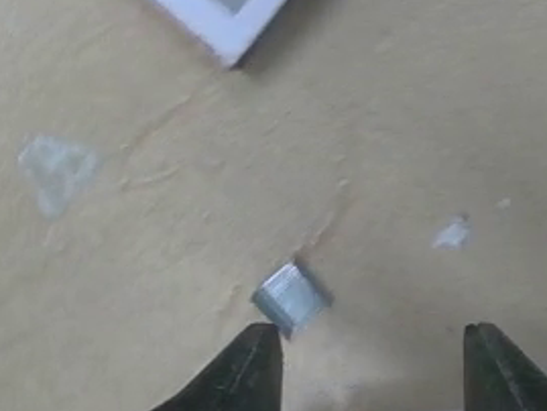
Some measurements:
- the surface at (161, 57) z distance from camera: 186 millimetres.
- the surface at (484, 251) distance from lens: 183 millimetres.
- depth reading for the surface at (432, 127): 180 millimetres.
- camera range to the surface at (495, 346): 125 millimetres.
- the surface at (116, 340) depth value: 201 millimetres.
